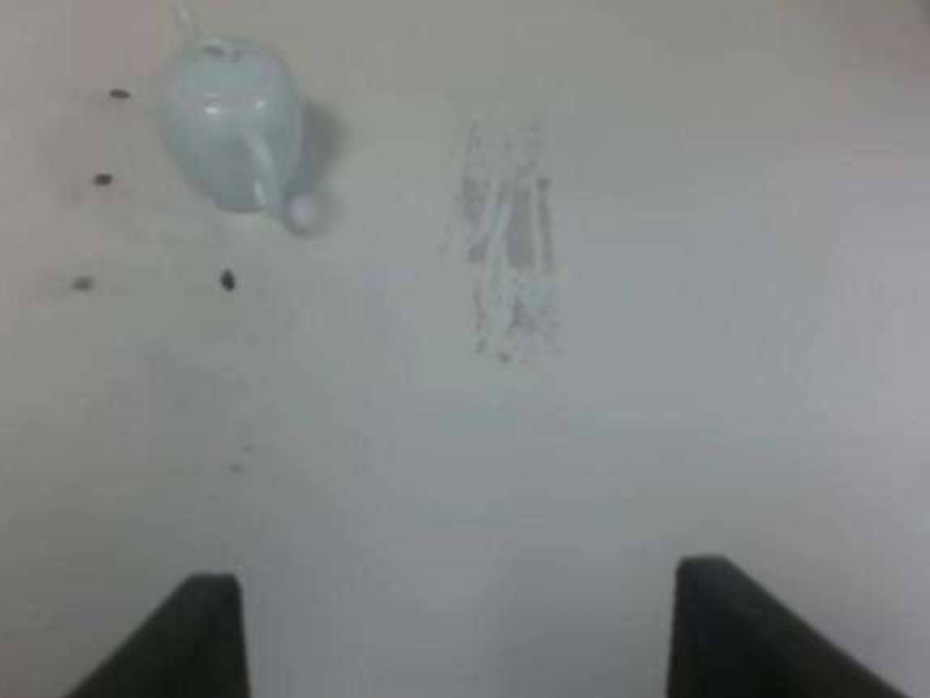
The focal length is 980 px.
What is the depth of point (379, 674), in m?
0.360
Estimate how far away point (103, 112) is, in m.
0.532
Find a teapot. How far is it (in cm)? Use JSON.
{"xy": [234, 126], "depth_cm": 44.7}
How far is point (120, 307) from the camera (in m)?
0.455
